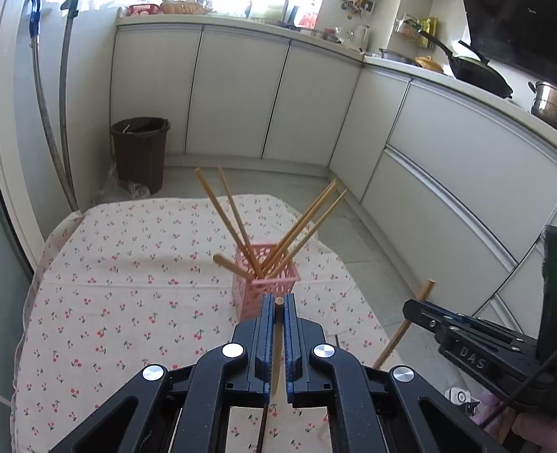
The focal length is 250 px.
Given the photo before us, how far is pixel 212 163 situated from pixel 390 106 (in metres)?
0.92

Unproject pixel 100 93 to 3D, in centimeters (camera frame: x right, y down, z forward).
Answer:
(-75.0, -57.2, 76.8)

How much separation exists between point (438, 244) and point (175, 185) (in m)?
1.12

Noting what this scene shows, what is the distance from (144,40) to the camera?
2.536 ft

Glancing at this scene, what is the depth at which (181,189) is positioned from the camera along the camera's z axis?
110.2 cm

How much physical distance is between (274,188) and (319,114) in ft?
1.53

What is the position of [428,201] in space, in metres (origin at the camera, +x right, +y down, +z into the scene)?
(0.536, -0.094, 0.797)

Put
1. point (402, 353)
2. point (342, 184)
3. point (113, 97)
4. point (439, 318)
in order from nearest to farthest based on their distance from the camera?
1. point (439, 318)
2. point (402, 353)
3. point (113, 97)
4. point (342, 184)

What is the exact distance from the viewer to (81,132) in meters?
0.68

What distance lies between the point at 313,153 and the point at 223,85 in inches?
24.92

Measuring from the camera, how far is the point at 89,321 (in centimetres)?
29.0

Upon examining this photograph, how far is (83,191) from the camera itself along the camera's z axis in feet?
2.49

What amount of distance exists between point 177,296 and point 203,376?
351 mm

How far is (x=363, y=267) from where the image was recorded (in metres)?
0.96

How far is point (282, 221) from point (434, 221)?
1.848 ft

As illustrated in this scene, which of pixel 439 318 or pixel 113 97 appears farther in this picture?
pixel 113 97

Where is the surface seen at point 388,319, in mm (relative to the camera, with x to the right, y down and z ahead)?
(376, 314, 767)

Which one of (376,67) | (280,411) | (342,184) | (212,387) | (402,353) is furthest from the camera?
(342,184)

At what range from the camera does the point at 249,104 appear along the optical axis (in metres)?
1.13

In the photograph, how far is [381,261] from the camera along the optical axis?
101.3 centimetres

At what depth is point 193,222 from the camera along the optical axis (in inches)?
20.49

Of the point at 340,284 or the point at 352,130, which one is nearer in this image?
the point at 340,284

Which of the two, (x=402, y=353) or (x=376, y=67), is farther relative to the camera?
(x=376, y=67)
